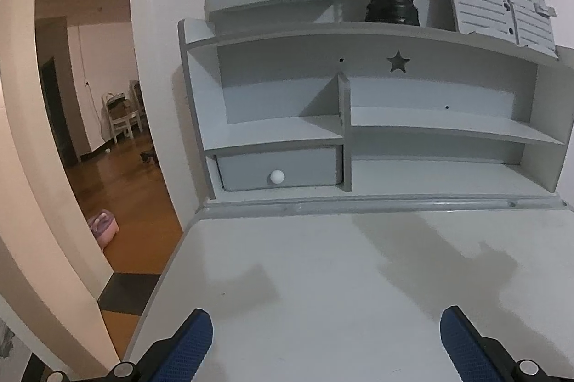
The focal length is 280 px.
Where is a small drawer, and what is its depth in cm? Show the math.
Location: (305, 165)
Edges: (278, 151), (281, 187)
Size in the image = √((281 − 278)² + (187 − 151)²) = 36 px
Real size ≈ 6.5 cm
Depth = focal length × real size ÷ size in the image = 280 × 6.5 ÷ 36 = 50.6 cm
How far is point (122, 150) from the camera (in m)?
3.187
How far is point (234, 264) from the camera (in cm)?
37.1
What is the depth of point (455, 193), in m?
0.490
